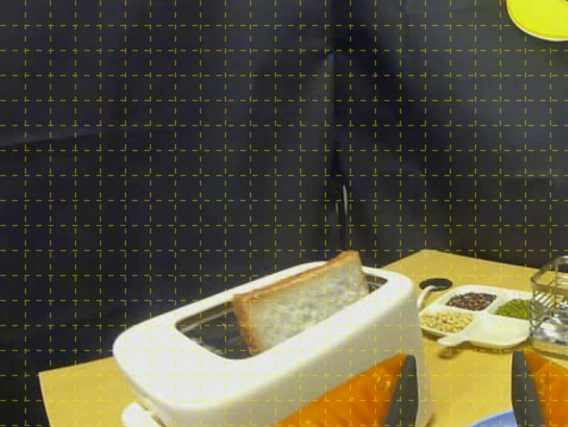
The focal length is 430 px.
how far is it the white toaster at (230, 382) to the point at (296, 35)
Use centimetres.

About 97.7 centimetres.

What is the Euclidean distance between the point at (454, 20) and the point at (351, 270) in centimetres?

That's roughly 69.5 centimetres.

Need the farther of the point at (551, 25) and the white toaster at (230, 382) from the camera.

The point at (551, 25) is further.

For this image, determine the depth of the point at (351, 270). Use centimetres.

Approximately 31.0 centimetres.

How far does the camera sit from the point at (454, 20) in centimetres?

Approximately 72.2 centimetres.

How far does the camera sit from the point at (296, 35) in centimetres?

98.3 centimetres or so.

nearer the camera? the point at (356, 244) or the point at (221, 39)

Closer: the point at (221, 39)

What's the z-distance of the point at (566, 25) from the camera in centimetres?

It's roughly 54.0 centimetres from the lens.

